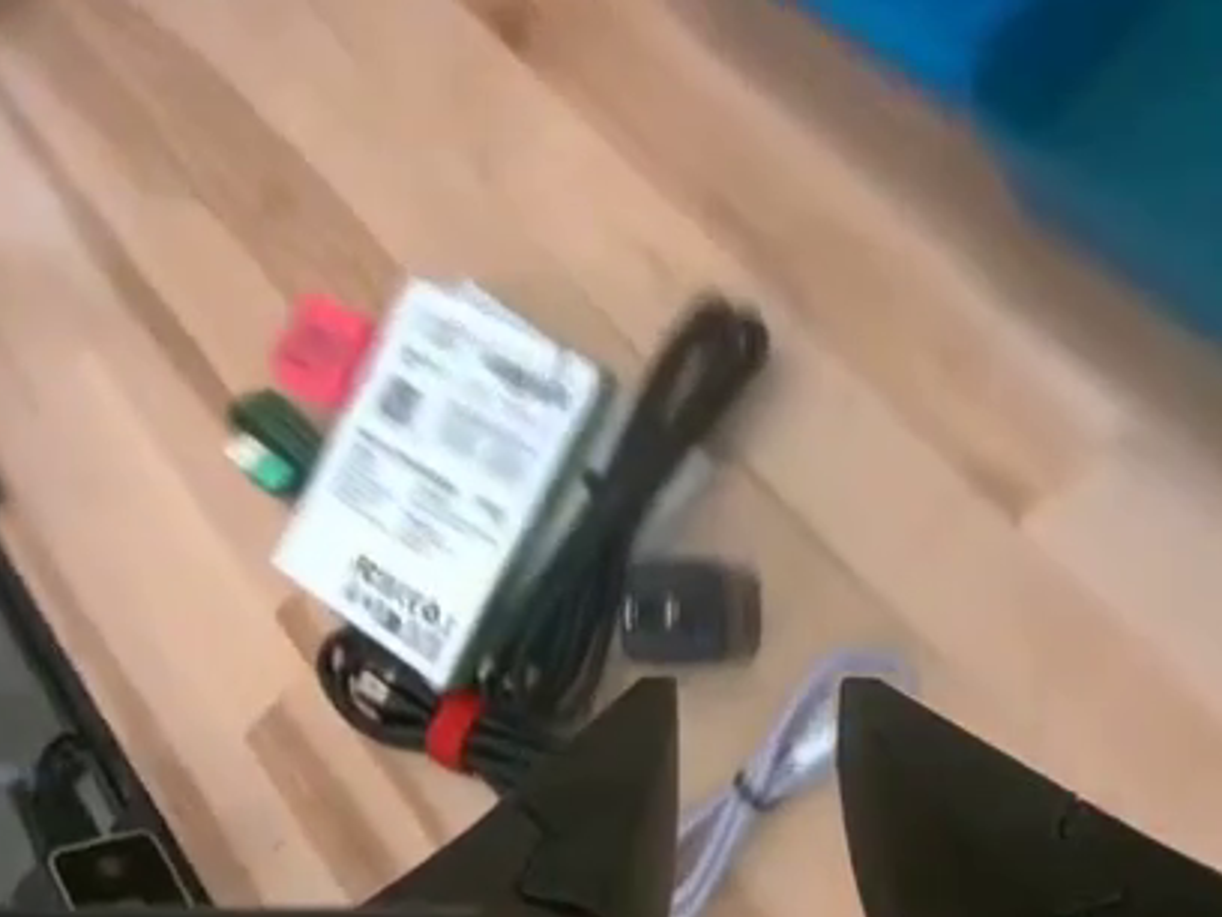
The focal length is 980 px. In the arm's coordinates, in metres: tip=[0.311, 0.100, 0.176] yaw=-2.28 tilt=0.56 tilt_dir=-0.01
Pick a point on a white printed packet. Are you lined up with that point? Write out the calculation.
White printed packet: at (441, 483)
Going straight down, the gripper lands at: (948, 644)
Error right in the picture ≈ -0.157 m
Error up in the picture ≈ 0.051 m
Picture right, in the arm's axes = (cos(yaw), sin(yaw)) = (cos(-2.28), sin(-2.28)) = (-0.651, -0.759)
Picture up, in the arm's axes = (-sin(yaw), cos(yaw)) = (0.759, -0.651)
Move = error right × picture right + error up × picture up = -0.157 × (-0.651, -0.759) + 0.051 × (0.759, -0.651) = (0.141, 0.086) m
Goal = tip + move = (0.311, 0.100) + (0.141, 0.086) = (0.452, 0.186) m
Distance to move = √(0.141² + 0.086²) = 0.165 m
Lined up (within 0.02 m)? 0.165 ≥ 0.02, so no
